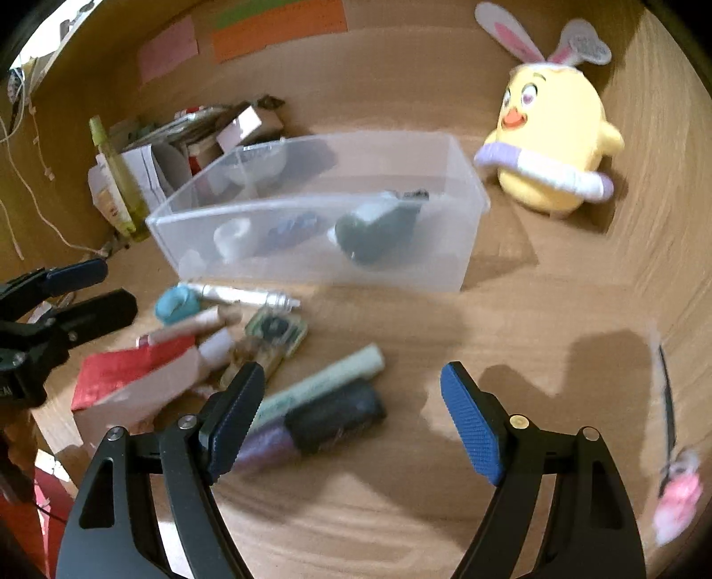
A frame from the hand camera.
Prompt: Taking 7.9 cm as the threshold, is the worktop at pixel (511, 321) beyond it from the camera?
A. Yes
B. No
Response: A

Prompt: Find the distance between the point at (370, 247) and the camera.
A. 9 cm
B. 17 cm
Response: B

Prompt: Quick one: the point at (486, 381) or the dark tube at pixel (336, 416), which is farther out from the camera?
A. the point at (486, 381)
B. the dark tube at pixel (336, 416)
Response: A

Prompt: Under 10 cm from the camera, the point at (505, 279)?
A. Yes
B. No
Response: B

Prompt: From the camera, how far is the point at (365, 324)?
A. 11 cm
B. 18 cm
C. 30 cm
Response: B

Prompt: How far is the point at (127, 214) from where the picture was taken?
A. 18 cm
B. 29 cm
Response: B

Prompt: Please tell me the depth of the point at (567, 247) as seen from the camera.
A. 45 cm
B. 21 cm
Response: B

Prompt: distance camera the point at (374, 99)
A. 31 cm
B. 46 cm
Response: A

